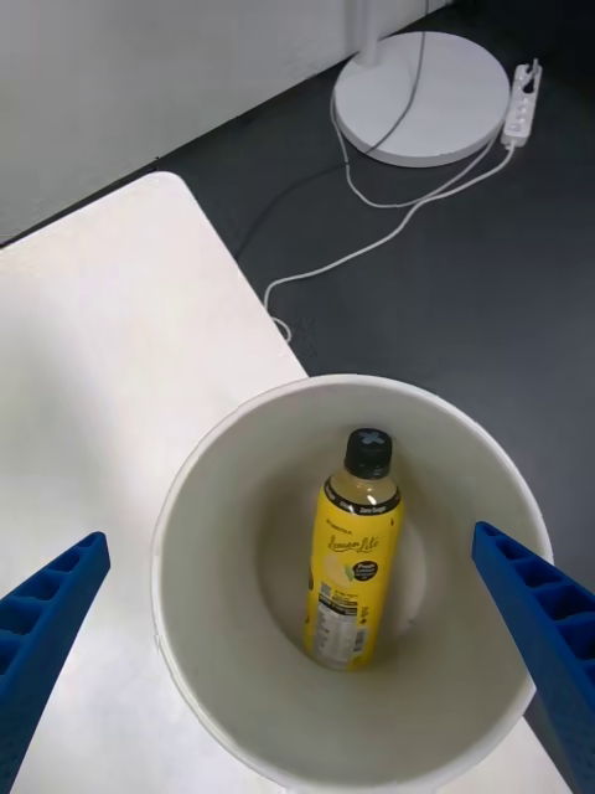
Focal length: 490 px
Which one's further back, the bottle at [350, 551] or the power strip at [527, 99]? Use a full sentence. When the bottle at [350, 551] and the power strip at [527, 99] are compared by camera distance, the farther is the power strip.
How wide must the gripper open to fit around the bottle at [350, 551]? Use a full sentence. For the bottle at [350, 551], the width is 5.9 centimeters.
